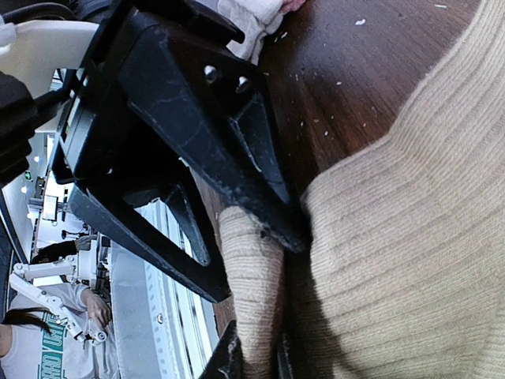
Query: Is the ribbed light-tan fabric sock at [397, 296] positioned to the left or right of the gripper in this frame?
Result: right
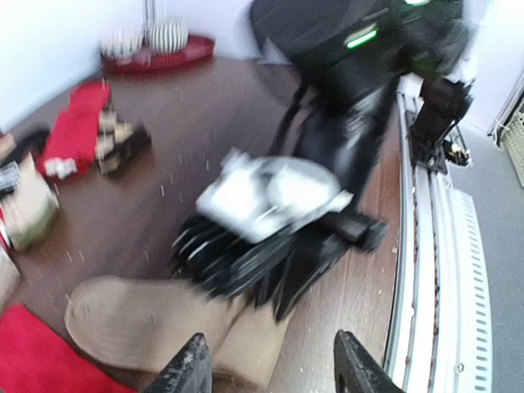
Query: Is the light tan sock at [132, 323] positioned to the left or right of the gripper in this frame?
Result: left
